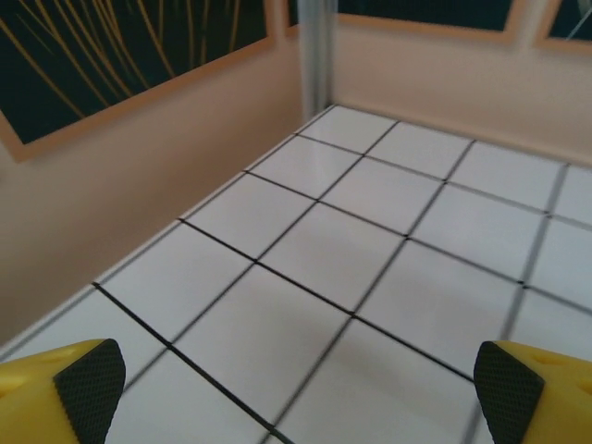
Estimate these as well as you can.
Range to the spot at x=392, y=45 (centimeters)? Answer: 47.9 centimeters
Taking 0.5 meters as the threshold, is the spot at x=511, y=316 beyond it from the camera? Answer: nope
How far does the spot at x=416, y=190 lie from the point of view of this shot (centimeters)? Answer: 39.0 centimeters
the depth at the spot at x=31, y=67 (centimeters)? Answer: 27.3 centimeters
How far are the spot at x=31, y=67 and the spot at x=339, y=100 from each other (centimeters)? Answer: 40.7 centimeters
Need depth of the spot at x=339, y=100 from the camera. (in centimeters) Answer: 56.9 centimeters
